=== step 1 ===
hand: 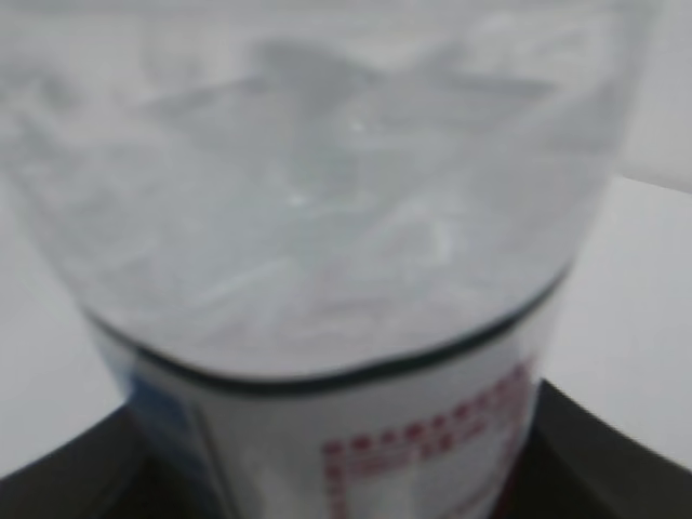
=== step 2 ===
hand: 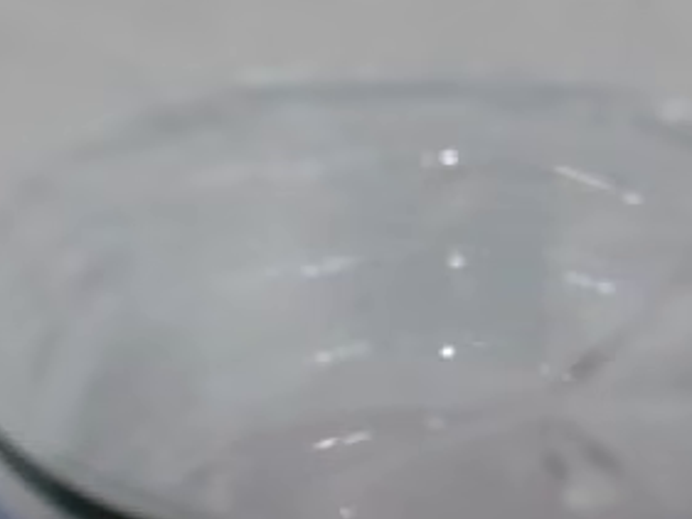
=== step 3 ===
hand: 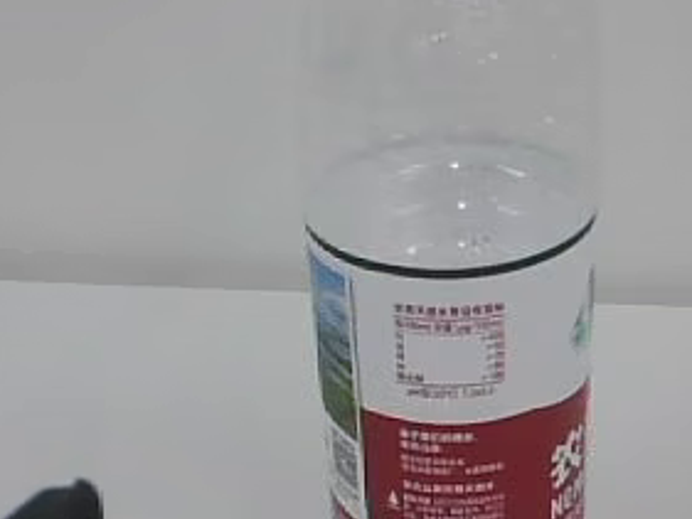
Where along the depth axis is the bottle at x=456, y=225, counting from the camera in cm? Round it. ~23 centimeters
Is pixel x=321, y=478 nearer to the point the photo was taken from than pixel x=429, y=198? no
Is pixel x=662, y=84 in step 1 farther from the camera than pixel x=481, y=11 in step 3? yes
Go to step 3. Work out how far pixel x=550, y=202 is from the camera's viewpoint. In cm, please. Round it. ~23 centimeters
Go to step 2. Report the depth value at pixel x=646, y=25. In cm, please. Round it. ~25 centimeters
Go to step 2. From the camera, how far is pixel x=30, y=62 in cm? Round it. ~28 centimeters
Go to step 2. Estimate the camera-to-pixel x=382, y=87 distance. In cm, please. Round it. ~27 centimeters
